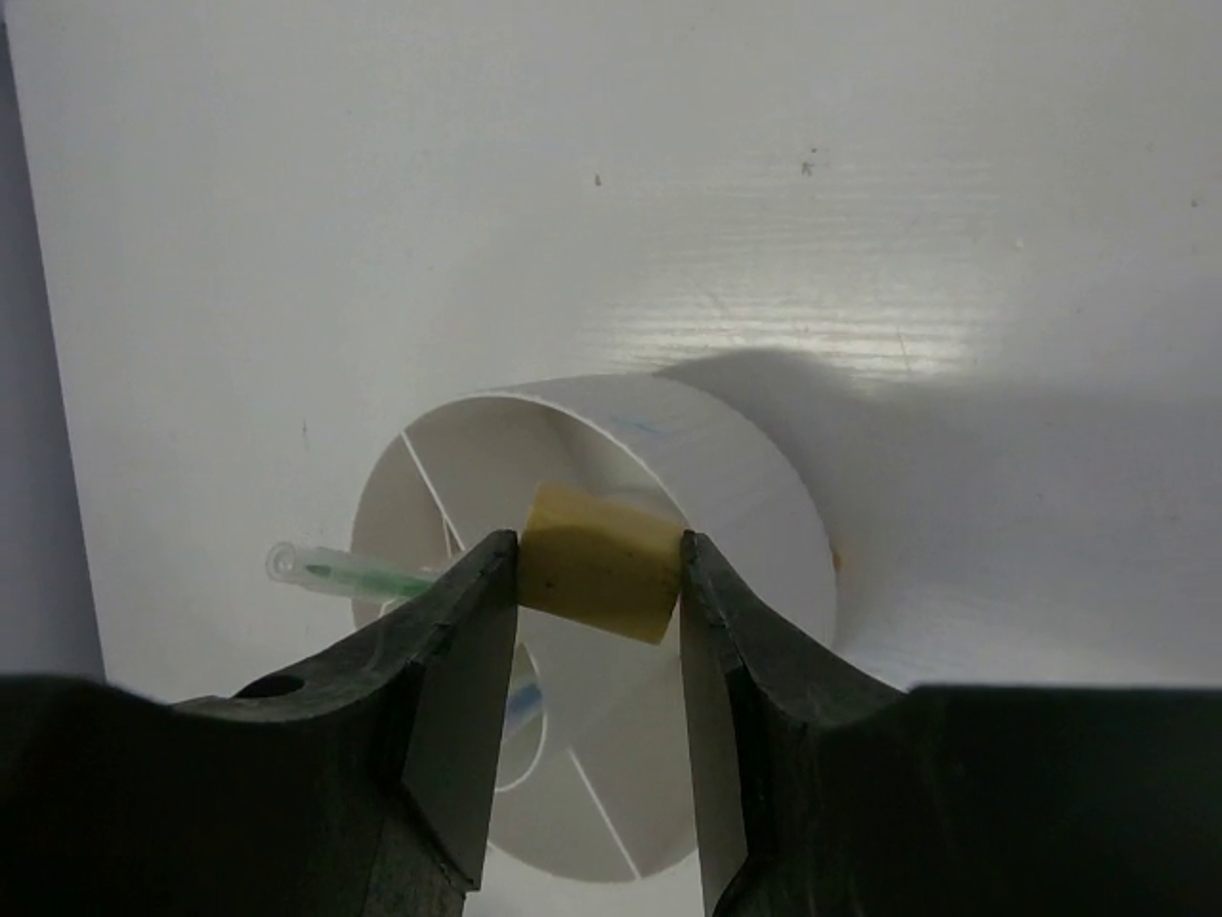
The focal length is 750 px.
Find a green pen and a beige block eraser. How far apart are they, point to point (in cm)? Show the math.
Green pen: pixel (344, 568), depth ≈ 15.7 cm
Beige block eraser: pixel (608, 554), depth ≈ 14.0 cm
Difference across the image ≈ 5.6 cm
Depth difference = 15.7 - 14.0 = 1.7 cm
Distance = √(difference across the image² + depth difference²) = √(5.6² + 1.7²) = 5.9 cm
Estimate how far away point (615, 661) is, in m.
0.200
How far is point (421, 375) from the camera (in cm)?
35.0
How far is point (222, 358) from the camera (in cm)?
43.6
